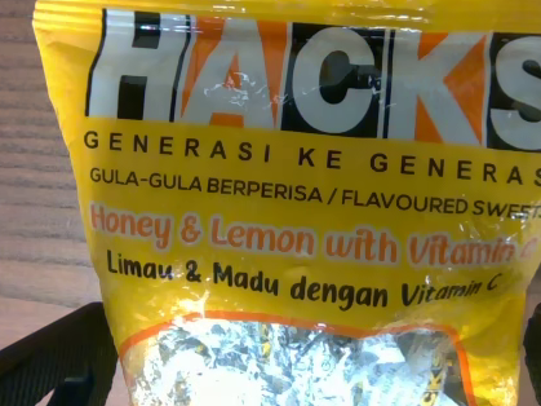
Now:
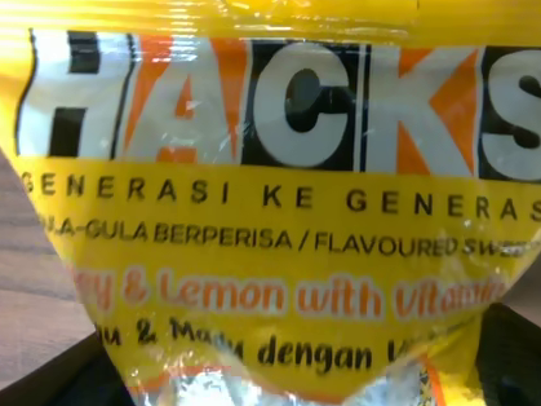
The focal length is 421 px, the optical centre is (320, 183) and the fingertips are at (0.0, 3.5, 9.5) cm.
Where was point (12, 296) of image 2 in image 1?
[18, 304]
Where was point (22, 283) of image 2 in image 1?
[28, 292]
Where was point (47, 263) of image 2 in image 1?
[52, 272]
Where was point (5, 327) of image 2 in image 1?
[10, 333]
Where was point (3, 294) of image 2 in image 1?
[9, 301]
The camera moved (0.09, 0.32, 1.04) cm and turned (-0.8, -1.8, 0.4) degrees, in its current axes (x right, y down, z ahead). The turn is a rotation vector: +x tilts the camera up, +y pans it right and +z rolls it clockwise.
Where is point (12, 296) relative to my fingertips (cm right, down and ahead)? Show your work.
Match in image 1: (18, 304)
Lens distortion: small
Corrected for the turn = (18, 304) rotated by (0.8, 1.8, -0.4) degrees = (40, 297)
Parallax in x = 40 - 12 = 28 px
Pixels from centre = 40 - 320 = -280 px
Depth = (focal length * move right - pixels from centre * move ahead) / parallax = (421 * 0.09 - (-280) * 1.04) / 28 = (37.89 - (-291.2)) / 28 = 329.09 / 28 = 11.8 cm
Right of the camera: about -8.8 cm
Down from the camera: about 3.2 cm
From the fingertips = (right, down, depth) - fingertips = (-8.8, 3.2, 11.8) - (0.0, 3.5, 9.5) = (-8.8, -0.3, 2.3) cm
Would closing now pinch that exact spot? no
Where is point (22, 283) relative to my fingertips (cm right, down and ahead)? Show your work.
Match in image 1: (28, 292)
Lens distortion: small
Corrected for the turn = (28, 292) rotated by (0.8, 1.8, -0.4) degrees = (49, 285)
Parallax in x = 49 - 22 = 27 px
Pixels from centre = 49 - 320 = -271 px
Depth = (focal length * move right - pixels from centre * move ahead) / parallax = (421 * 0.09 - (-271) * 1.04) / 27 = (37.89 - (-281.84)) / 27 = 319.73 / 27 = 11.8 cm
Right of the camera = (x - centre x) * depth / focal length = (22 - 320) * 11.8 / 421 = -8.4 cm
Down from the camera = (y - centre y) * depth / focal length = (283 - 183) * 11.8 / 421 = 2.8 cm
From the fingertips = (right, down, depth) - fingertips = (-8.4, 2.8, 11.8) - (0.0, 3.5, 9.5) = (-8.4, -0.7, 2.3) cm
Would closing now pinch that exact spot? no
